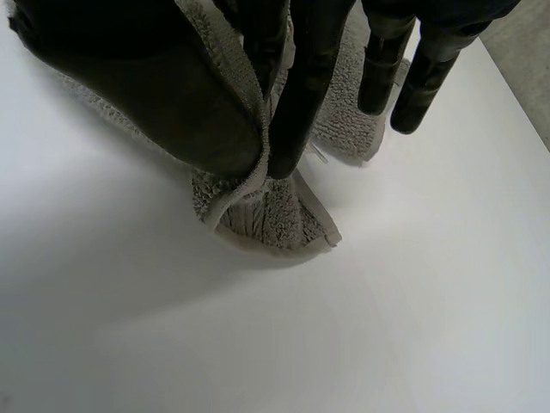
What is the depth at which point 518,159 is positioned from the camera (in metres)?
0.48

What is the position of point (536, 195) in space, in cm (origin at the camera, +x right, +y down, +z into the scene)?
(36.6, -1.1, 46.3)

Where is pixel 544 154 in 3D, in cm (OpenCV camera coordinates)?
(44.0, -8.0, 54.1)

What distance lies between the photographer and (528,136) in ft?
1.76

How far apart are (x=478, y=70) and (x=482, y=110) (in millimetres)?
104

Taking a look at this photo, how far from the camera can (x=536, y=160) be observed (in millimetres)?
513

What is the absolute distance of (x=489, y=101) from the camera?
1.681ft

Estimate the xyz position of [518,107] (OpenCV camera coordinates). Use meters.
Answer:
(0.420, -0.165, 0.571)

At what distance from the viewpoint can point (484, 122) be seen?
18.36 inches

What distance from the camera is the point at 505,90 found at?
22.43 inches

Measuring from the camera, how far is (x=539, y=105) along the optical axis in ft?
1.84

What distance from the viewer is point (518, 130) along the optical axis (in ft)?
1.72

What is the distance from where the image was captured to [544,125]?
0.56m
